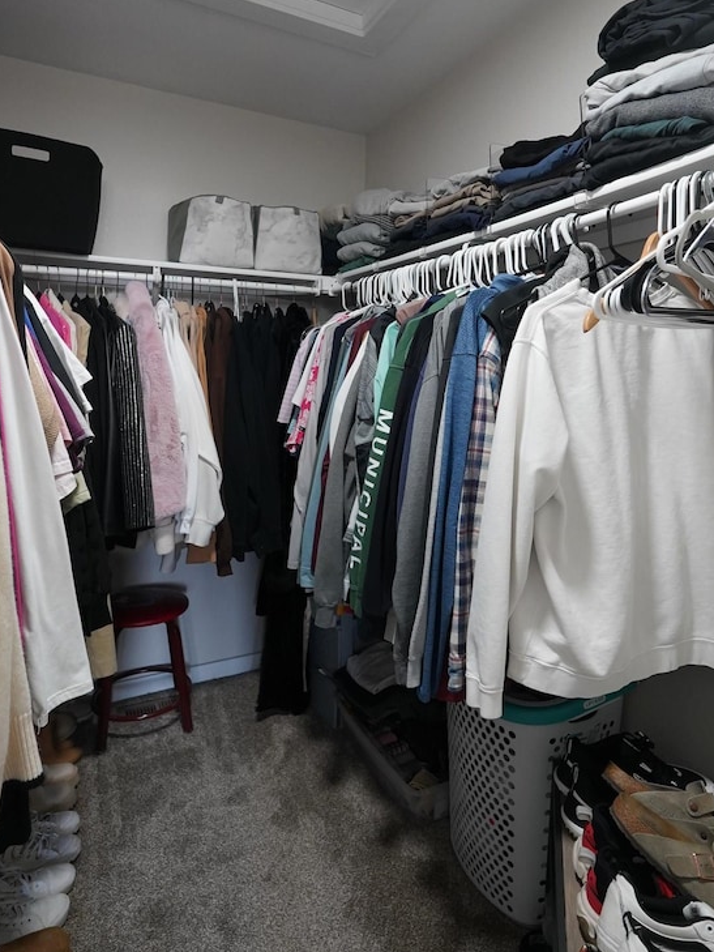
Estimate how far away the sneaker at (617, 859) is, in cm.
92.2
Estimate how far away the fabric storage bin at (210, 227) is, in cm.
217.0
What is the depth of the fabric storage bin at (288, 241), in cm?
229.1
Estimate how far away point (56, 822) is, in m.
1.62
